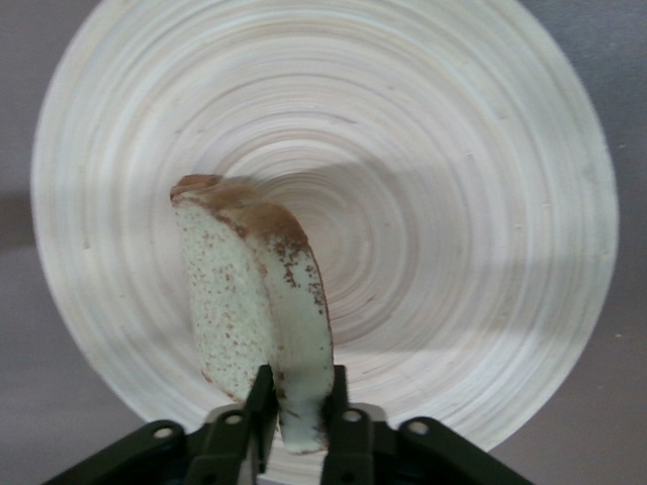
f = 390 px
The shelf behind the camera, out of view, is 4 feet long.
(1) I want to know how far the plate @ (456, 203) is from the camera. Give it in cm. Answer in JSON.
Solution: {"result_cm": 20.3}
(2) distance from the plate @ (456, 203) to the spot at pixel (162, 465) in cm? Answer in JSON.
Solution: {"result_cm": 16.9}
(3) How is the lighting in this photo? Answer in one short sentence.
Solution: The lighting is rather dim, with soft shadows.
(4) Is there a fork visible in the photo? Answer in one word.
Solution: No
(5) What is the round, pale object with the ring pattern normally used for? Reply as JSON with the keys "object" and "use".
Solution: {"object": "plate", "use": "holding or serving food"}
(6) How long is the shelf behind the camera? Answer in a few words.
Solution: 4 feet long
